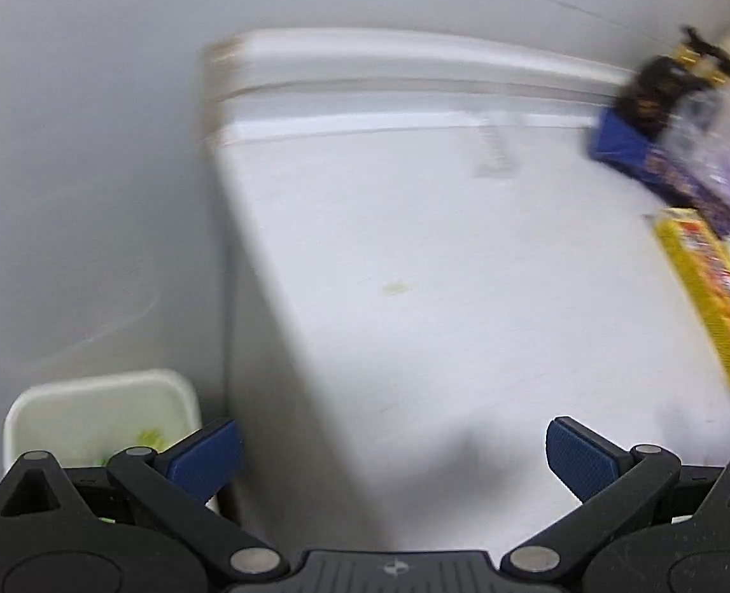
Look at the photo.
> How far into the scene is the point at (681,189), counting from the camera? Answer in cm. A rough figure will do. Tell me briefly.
Estimated at 34 centimeters.
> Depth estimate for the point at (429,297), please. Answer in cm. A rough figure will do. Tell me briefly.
23 centimeters from the camera.
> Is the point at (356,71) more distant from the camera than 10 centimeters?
yes
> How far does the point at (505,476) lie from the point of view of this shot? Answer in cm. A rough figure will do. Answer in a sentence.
The point at (505,476) sits about 19 centimeters away.
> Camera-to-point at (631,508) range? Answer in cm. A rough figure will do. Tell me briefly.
7 centimeters from the camera.
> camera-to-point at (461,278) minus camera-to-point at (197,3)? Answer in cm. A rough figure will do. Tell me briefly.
By about 6 centimeters.
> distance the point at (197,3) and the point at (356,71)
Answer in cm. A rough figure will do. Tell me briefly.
Straight line: 10 centimeters.
